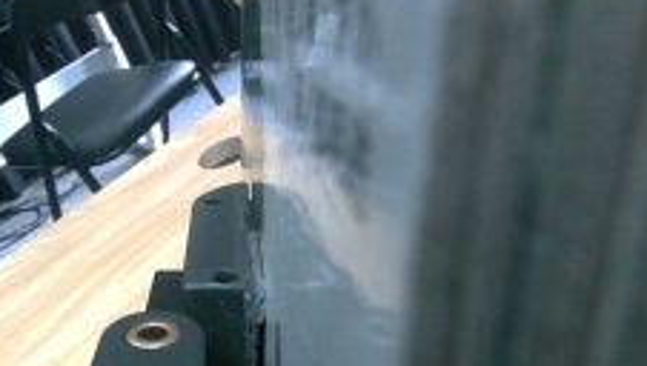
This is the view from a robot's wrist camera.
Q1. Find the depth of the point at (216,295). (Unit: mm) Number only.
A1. 91

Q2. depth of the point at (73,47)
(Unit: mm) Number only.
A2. 2078

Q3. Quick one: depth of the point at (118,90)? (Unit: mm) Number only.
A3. 1329

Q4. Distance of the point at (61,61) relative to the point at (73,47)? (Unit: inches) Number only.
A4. 2.8

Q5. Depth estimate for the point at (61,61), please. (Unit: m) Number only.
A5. 2.041

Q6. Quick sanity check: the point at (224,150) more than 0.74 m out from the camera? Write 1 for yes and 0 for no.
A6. 0

